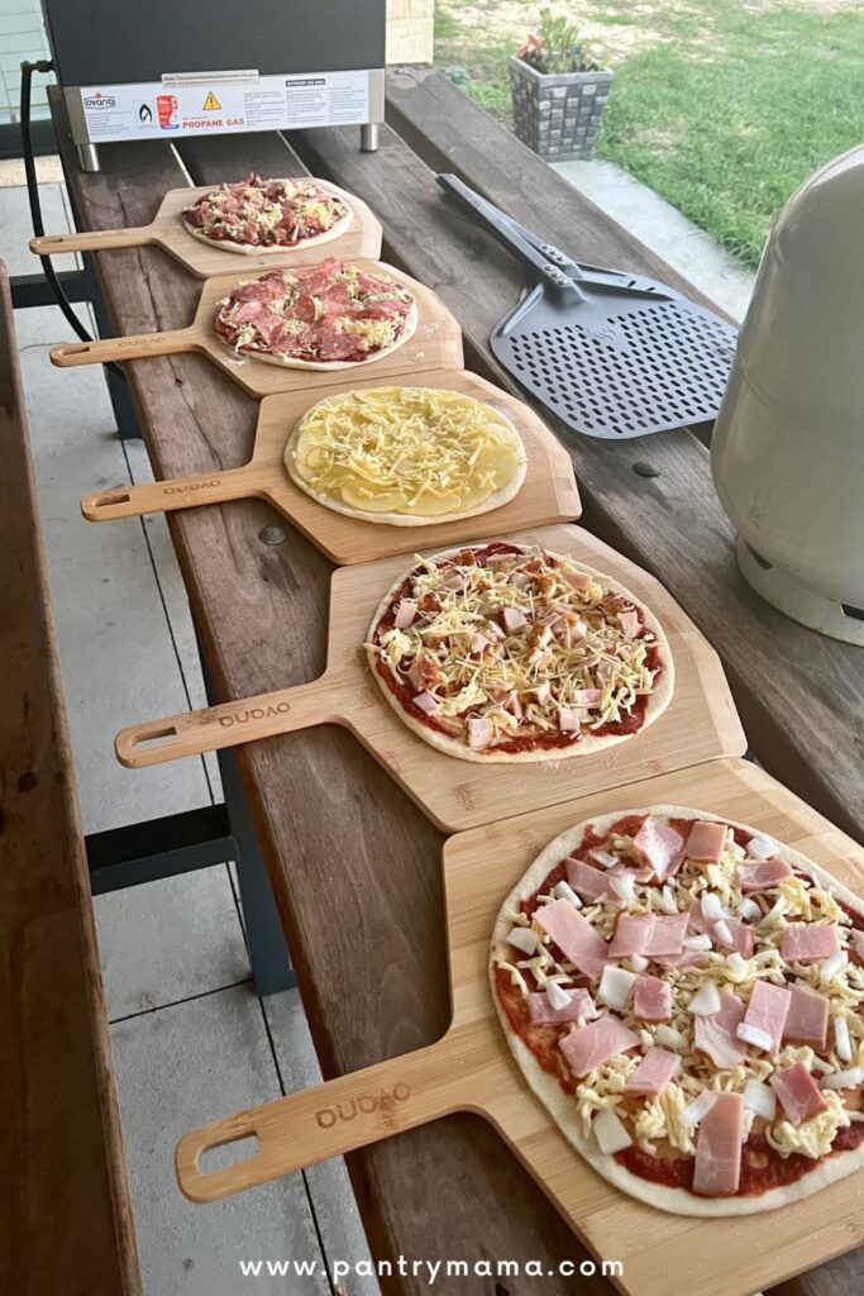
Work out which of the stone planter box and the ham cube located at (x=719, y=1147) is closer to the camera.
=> The ham cube.
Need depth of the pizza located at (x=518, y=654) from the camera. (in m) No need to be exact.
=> About 1.3 meters.
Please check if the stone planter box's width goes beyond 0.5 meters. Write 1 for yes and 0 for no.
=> 0
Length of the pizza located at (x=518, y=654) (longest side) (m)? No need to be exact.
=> About 0.3 meters.
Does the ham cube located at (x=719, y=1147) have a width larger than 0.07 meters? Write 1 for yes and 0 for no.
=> 0
